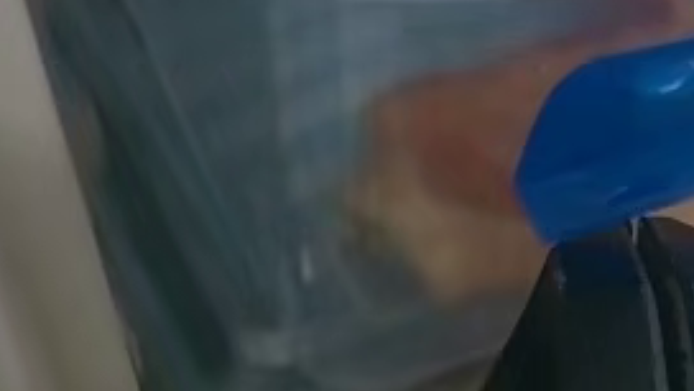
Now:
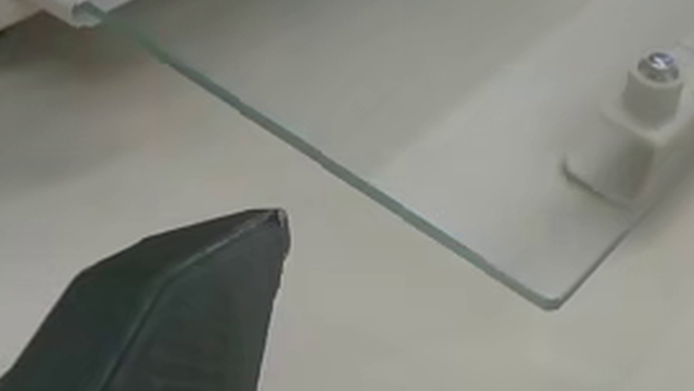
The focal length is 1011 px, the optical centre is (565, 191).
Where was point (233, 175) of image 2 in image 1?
out of view
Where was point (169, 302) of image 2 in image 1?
on the gripper
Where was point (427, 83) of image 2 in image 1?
out of view
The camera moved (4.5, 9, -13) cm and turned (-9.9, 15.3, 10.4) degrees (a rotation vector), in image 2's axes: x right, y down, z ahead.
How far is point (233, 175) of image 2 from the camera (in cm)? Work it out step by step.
In image 1: out of view, so can't triangulate
Depth ≈ 21.6 cm
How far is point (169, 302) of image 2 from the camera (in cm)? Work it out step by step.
In image 1: it moves with the camera, so can't triangulate
Depth ≈ 7.3 cm
